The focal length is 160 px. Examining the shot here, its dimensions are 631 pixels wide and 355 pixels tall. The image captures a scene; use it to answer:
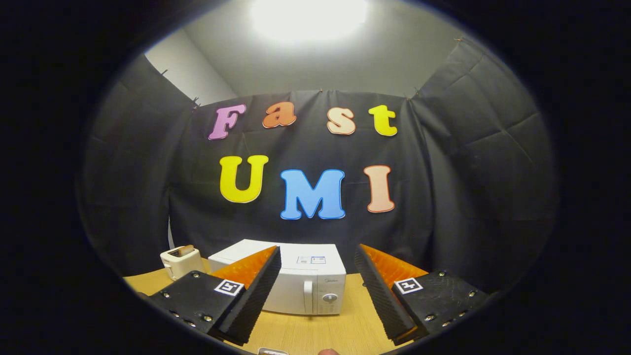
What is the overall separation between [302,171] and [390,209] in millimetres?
530

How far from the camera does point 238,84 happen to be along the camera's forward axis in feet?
6.796

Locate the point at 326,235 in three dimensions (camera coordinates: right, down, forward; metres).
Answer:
(0.035, 0.304, 0.782)

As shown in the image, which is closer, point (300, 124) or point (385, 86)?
point (300, 124)

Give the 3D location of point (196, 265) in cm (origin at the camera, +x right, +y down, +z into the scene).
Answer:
(-56.1, 42.9, 47.7)

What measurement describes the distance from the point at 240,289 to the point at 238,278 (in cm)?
2.1

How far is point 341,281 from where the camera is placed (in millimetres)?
332

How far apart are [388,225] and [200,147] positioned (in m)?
1.339

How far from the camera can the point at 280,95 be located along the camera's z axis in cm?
101.8

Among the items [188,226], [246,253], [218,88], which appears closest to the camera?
[246,253]

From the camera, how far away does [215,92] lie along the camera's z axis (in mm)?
1692

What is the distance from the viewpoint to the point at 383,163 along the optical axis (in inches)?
34.25

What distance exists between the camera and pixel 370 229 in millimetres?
783

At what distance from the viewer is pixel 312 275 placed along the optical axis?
0.333 m

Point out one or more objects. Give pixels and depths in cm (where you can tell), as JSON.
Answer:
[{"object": "white microwave", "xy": [300, 281], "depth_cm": 32.9}, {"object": "bright ceiling light", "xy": [308, 17]}, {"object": "toaster", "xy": [181, 261]}, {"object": "pale wooden worktop", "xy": [320, 333]}]

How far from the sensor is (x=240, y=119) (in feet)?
3.173

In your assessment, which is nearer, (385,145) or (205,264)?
(205,264)

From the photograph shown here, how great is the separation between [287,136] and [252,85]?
227.0 centimetres
